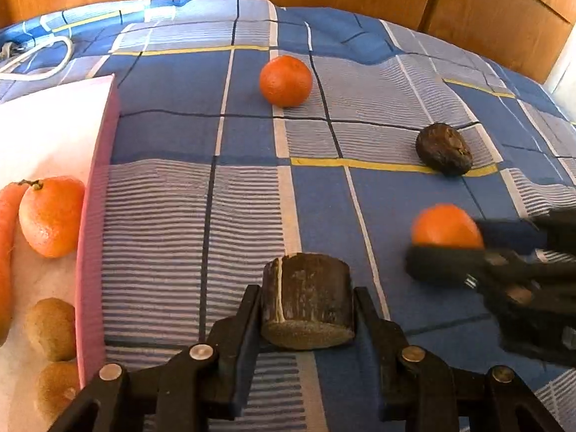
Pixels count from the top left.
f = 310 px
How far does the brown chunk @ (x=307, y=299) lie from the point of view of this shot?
About 3.9 inches from the camera.
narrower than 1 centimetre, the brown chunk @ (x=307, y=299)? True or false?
false
